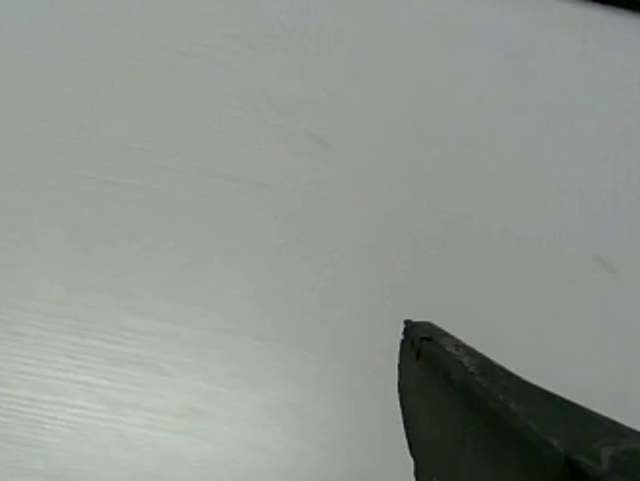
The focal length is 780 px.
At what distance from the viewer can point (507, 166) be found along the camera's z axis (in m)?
0.550

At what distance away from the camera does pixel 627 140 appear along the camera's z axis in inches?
23.33

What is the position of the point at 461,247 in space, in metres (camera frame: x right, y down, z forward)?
(0.089, 0.005, 0.514)

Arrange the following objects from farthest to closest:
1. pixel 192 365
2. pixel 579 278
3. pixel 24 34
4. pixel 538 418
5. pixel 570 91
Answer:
pixel 570 91 > pixel 579 278 > pixel 24 34 > pixel 192 365 > pixel 538 418

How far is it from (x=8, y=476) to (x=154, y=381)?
9.1 centimetres

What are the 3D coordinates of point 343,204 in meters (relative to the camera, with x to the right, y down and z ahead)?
(0.013, -0.023, 0.498)

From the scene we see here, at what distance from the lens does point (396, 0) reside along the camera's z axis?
0.576 metres

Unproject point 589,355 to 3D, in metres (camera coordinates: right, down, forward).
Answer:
(0.167, 0.073, 0.513)

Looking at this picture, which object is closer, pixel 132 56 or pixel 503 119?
pixel 132 56

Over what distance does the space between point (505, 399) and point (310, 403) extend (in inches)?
13.66

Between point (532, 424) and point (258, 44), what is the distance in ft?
1.512

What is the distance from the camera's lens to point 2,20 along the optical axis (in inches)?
18.53

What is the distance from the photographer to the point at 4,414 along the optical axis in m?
0.386

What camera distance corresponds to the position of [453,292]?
49.9cm

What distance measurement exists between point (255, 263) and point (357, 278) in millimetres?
64

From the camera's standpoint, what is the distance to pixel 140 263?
441mm

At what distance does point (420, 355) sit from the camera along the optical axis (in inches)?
5.39

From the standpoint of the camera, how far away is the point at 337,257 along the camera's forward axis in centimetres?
48.2

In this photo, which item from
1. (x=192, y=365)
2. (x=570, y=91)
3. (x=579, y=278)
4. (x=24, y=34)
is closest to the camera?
(x=192, y=365)

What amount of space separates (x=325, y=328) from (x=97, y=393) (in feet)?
0.455

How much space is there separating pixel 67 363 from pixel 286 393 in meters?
0.124

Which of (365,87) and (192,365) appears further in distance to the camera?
(365,87)
